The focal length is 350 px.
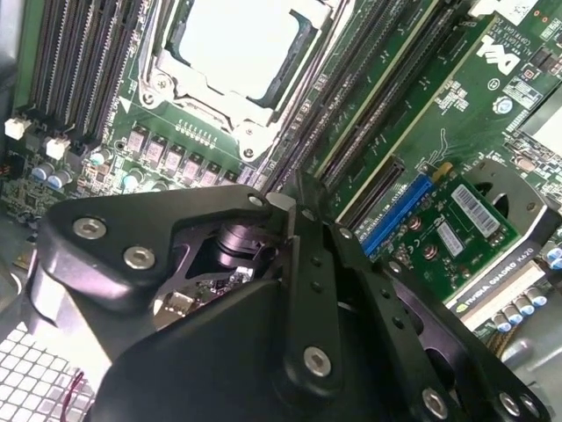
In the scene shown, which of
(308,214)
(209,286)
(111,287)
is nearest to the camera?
(111,287)

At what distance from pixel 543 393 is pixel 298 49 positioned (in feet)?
0.76

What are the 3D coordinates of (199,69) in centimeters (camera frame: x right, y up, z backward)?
(-3.6, 6.3, -15.7)

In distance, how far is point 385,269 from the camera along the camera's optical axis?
119 mm

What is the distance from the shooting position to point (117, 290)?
0.07 m

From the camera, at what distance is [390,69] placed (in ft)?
0.49

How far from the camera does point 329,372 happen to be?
6.4 centimetres

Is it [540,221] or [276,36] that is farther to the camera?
[276,36]

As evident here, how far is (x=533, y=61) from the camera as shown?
152mm

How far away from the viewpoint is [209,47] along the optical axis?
0.15m

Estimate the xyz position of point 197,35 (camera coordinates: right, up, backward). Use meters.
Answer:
(-0.036, 0.075, -0.150)

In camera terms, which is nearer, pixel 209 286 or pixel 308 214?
pixel 308 214

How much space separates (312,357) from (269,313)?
1.7 cm

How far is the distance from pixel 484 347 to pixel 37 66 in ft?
0.71

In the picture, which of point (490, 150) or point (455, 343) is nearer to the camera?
point (455, 343)

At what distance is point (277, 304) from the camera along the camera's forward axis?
82mm

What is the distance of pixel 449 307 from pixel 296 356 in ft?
0.32

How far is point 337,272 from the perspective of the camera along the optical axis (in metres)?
0.11

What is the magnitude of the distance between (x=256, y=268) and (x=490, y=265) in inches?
3.32

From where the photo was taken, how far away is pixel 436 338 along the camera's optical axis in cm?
10.3

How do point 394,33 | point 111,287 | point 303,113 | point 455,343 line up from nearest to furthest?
point 111,287, point 455,343, point 394,33, point 303,113

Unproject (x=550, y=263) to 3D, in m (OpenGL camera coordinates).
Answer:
(0.155, -0.031, -0.196)

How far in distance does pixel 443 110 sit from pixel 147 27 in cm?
14.3
